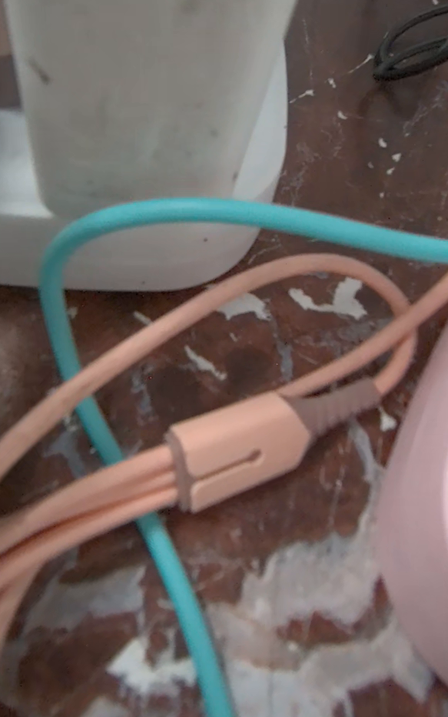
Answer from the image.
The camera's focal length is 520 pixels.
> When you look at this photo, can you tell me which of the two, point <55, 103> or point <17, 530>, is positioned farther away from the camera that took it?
point <17, 530>
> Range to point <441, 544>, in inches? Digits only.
3.2
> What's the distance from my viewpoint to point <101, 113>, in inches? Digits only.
2.5
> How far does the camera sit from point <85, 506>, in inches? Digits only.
3.5
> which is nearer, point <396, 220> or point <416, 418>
point <416, 418>
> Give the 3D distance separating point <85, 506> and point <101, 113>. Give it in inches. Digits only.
2.4
